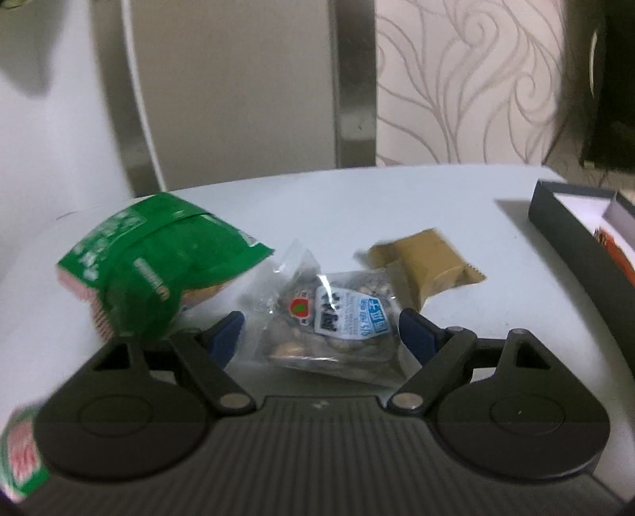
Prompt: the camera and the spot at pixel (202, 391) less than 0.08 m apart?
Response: Yes.

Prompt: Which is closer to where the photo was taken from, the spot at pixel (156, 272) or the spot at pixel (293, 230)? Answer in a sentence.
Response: The spot at pixel (156, 272) is closer.

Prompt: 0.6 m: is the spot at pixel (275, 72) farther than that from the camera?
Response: No.

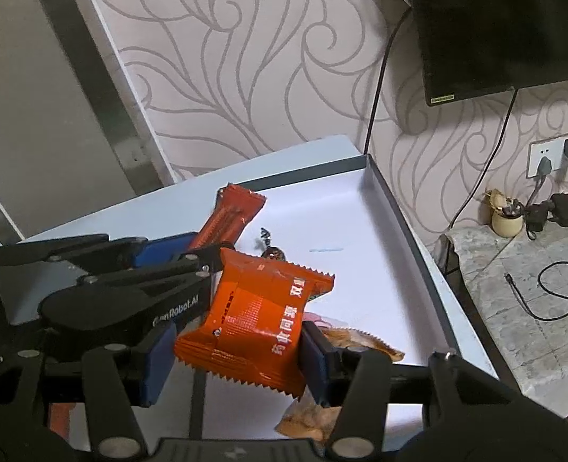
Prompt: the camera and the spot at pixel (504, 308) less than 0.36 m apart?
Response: No.

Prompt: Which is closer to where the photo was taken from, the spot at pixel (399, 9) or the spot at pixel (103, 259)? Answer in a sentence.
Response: The spot at pixel (103, 259) is closer.

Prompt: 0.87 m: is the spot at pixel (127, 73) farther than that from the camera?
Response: No.

